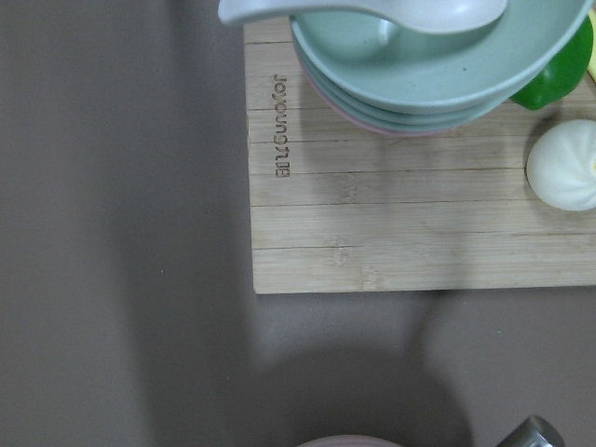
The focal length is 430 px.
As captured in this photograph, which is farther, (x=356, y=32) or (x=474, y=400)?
(x=474, y=400)

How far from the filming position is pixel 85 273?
32.8 centimetres

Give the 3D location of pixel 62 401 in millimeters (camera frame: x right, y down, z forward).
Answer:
(-186, 142, 338)

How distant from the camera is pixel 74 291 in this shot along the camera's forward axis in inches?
13.00

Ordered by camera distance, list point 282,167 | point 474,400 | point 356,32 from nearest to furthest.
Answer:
point 356,32, point 282,167, point 474,400

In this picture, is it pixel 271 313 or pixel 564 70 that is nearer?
pixel 564 70

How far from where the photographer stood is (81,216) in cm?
32.5

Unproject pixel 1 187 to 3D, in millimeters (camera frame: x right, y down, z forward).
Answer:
(-225, -26, 325)

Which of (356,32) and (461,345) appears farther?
(461,345)

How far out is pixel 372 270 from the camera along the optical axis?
31.5 cm

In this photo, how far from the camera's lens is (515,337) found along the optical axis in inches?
12.78

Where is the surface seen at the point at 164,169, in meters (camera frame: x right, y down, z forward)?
(-0.100, -0.039, 0.320)

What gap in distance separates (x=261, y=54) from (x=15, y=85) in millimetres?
185

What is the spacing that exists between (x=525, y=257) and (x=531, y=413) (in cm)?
12.3

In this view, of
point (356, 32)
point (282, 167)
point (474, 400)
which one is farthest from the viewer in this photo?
point (474, 400)

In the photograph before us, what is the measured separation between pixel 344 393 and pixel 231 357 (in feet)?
0.299

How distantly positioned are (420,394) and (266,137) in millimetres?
226

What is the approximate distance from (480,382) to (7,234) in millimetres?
378

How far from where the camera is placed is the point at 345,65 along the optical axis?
23.8 centimetres

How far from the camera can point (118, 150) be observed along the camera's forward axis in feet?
1.049

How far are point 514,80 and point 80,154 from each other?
0.290 meters

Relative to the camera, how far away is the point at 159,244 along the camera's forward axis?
0.325 meters

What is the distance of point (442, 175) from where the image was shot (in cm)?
30.8
